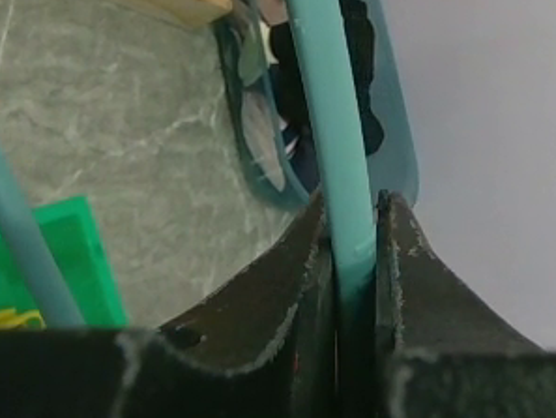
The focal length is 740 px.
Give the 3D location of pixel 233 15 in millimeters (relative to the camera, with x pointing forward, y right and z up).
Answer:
(711, -43, 187)

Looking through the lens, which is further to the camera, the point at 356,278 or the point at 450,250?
the point at 450,250

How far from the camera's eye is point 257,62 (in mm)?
696

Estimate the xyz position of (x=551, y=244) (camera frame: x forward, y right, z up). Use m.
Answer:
(0.771, 0.296, -0.040)

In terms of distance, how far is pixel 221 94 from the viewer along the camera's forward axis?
73.3cm

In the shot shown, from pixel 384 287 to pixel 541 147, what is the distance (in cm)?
73.5

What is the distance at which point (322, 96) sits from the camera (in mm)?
99

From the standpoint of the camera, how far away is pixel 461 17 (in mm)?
825

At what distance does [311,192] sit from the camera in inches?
29.84

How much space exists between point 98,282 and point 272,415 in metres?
0.42

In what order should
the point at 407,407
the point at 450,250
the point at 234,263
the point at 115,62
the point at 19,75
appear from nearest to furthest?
the point at 407,407 < the point at 19,75 < the point at 115,62 < the point at 234,263 < the point at 450,250

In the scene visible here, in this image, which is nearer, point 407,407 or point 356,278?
point 407,407

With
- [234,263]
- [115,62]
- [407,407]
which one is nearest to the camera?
[407,407]

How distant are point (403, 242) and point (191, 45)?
62.9 centimetres

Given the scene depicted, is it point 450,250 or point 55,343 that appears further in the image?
point 450,250

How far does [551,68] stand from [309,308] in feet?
2.48

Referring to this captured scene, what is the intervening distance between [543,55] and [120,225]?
19.06 inches

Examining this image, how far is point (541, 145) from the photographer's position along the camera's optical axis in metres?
0.77

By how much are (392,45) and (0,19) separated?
478mm

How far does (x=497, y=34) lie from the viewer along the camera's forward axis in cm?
80.0

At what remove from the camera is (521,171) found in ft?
2.58

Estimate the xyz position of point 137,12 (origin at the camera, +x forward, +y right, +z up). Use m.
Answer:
(0.660, -0.123, 0.175)

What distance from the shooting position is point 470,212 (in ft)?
2.70
